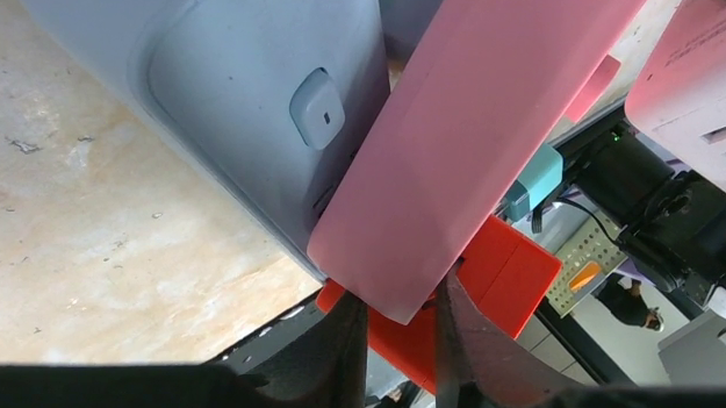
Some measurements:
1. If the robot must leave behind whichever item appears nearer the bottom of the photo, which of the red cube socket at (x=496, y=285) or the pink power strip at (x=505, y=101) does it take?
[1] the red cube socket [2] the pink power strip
2
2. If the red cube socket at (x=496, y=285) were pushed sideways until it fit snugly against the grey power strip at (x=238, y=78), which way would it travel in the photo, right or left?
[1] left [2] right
1
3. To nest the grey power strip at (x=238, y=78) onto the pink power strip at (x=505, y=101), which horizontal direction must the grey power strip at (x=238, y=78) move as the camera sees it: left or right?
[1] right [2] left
1
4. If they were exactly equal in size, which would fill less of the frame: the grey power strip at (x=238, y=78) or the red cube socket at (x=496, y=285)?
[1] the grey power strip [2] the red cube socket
2
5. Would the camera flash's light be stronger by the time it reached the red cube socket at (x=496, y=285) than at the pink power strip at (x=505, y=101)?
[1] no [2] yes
1
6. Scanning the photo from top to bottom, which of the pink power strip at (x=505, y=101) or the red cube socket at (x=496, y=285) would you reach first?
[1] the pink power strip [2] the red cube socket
1
